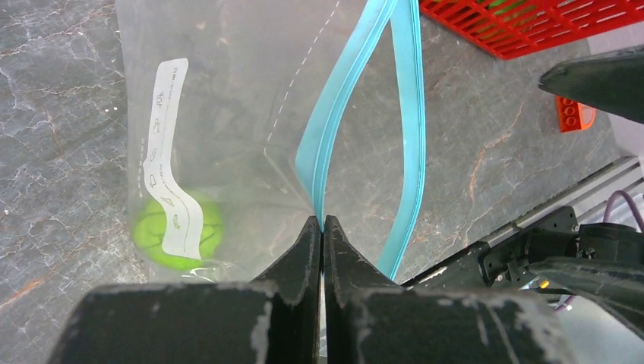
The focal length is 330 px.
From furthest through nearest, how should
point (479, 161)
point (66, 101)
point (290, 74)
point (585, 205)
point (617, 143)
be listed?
point (617, 143), point (585, 205), point (479, 161), point (290, 74), point (66, 101)

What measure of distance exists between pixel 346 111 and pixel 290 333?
358 millimetres

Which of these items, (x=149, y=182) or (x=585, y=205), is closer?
(x=149, y=182)

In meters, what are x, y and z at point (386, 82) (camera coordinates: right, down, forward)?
(0.073, -0.126, 0.408)

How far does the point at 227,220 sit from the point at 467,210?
0.313 metres

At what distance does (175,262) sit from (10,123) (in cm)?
18.1

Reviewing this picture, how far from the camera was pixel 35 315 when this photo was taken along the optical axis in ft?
0.912

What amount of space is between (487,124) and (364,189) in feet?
0.717

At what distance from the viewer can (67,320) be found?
11.25 inches

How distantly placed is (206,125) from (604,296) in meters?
0.325

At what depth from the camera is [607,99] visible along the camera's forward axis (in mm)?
141

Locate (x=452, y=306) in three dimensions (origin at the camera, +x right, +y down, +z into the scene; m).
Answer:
(0.013, 0.012, 0.033)

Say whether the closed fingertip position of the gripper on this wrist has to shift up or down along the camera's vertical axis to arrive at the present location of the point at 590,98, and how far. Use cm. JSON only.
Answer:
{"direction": "up", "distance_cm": 5.6}

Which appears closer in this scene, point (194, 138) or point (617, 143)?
point (194, 138)

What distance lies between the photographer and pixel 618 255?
353mm

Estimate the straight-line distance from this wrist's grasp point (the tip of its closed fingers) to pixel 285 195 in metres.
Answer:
0.213

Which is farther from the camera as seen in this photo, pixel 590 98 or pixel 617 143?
pixel 617 143

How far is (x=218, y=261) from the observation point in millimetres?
331

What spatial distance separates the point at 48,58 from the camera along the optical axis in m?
0.288

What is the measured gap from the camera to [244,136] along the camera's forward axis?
0.345 m

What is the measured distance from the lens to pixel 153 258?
1.019 feet

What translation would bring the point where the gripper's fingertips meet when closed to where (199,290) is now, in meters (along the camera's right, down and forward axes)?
(-0.011, -0.008, -0.116)

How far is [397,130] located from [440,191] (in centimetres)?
10.0

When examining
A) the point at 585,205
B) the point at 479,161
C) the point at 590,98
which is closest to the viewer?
the point at 590,98

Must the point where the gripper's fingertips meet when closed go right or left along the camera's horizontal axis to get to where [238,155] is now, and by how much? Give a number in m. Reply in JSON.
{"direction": "left", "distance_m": 0.090}

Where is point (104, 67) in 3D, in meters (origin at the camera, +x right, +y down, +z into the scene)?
(-0.207, -0.107, 0.302)

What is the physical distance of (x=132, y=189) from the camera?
30.7cm
